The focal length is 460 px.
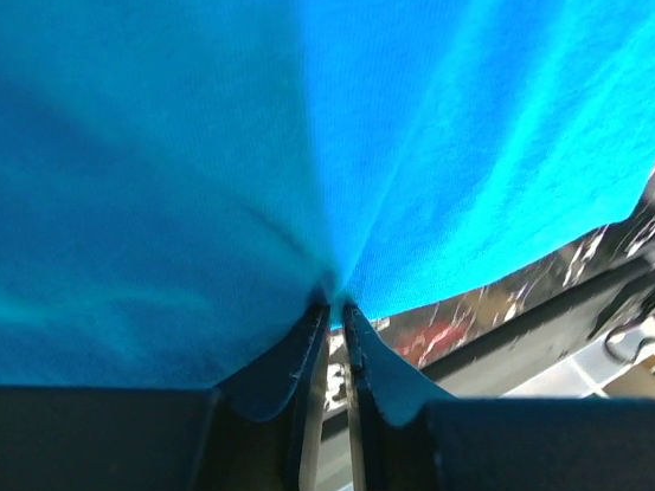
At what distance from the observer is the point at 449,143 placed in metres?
0.102

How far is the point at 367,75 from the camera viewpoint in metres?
0.082

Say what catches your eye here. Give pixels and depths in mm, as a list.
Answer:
- bright blue cloth t-shirt (193,144): 78 mm

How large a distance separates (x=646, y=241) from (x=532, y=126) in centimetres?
24.3

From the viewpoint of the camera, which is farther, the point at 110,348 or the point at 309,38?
the point at 110,348

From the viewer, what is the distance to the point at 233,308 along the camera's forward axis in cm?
11.8

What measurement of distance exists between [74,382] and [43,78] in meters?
0.075

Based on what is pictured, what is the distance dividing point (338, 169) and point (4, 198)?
5.8 centimetres

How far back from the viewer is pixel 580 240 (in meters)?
0.230

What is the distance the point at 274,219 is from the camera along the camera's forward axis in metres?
0.097

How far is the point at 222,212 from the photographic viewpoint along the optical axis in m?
0.091

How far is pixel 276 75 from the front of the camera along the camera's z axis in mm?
75

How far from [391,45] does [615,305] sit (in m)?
0.354

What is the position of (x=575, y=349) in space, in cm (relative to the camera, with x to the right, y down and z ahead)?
(22.5, 9.5, 41.1)

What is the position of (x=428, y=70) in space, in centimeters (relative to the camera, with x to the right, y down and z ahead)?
(1.9, -3.3, 8.6)

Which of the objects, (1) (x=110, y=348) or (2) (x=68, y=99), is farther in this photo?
(1) (x=110, y=348)

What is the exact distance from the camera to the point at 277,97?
3.05 inches

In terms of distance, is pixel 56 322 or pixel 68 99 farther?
pixel 56 322
